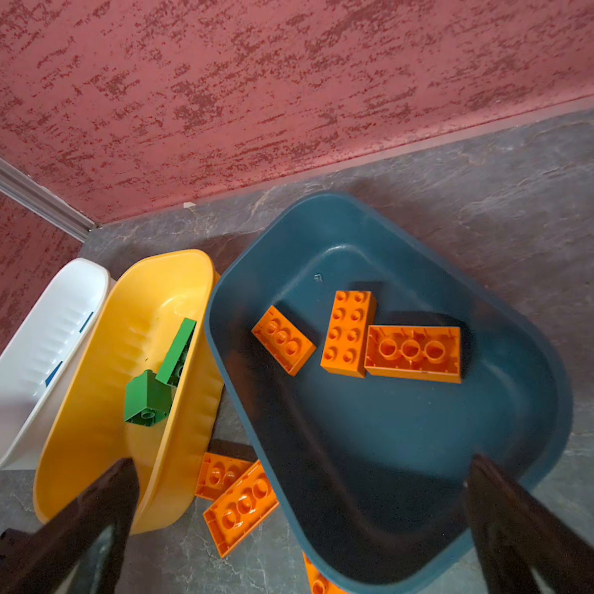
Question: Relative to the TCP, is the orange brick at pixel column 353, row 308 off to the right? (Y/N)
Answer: Y.

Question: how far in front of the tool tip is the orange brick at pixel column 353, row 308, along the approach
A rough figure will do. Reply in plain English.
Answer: That'd be 18 cm.

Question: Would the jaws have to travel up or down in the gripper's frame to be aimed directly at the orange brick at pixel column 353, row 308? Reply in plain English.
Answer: Move the gripper down.

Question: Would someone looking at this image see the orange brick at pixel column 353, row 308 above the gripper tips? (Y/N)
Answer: Y.

